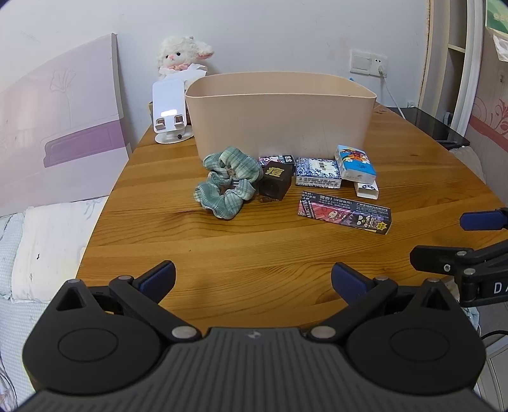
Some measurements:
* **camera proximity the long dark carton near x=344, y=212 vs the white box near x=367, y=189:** long dark carton
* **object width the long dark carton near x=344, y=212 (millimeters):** 32
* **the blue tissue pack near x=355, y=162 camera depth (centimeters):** 30
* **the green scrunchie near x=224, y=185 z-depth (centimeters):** 30
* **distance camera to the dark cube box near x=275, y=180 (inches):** 12
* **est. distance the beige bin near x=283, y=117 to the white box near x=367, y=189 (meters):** 0.15
